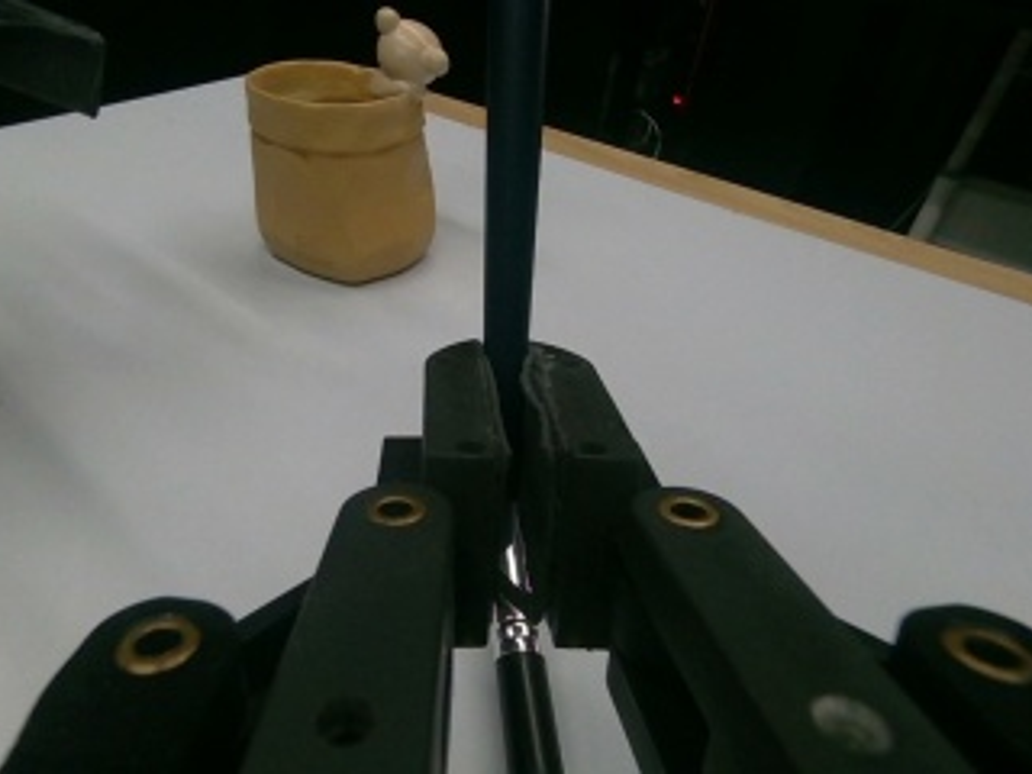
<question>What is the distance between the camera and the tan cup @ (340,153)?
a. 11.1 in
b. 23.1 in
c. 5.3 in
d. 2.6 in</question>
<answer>a. 11.1 in</answer>
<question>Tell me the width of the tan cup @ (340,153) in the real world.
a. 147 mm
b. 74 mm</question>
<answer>b. 74 mm</answer>
